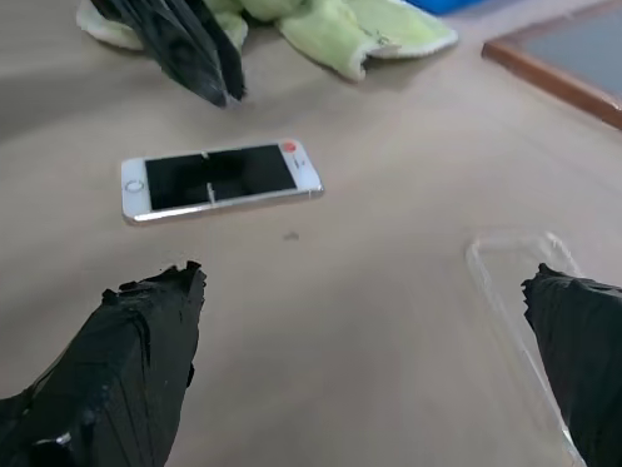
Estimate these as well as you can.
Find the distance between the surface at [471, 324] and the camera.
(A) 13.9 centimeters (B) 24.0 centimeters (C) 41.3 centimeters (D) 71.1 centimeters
B
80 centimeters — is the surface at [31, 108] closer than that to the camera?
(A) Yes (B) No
A
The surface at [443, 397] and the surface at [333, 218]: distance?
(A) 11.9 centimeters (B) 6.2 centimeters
A
